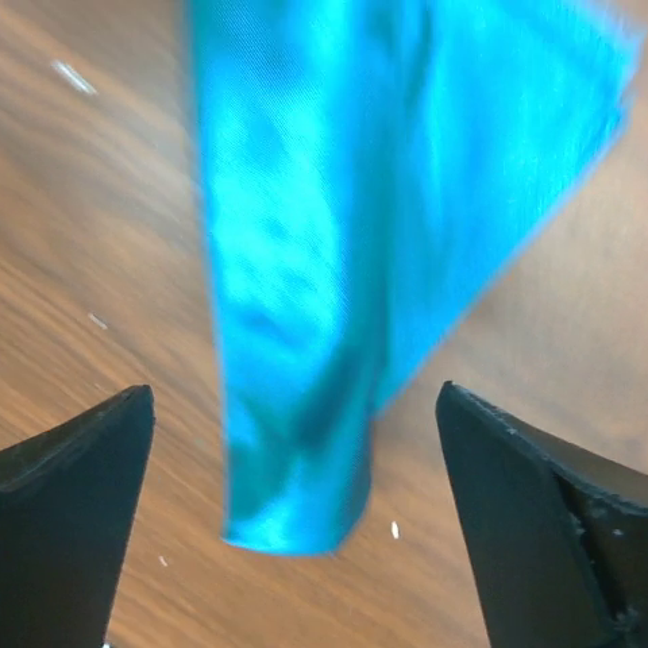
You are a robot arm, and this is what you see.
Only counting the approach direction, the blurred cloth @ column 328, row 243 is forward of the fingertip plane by 5.2 centimeters.
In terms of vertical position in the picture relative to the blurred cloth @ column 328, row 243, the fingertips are further down.
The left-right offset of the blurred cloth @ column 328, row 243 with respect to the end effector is 1.1 centimeters right.
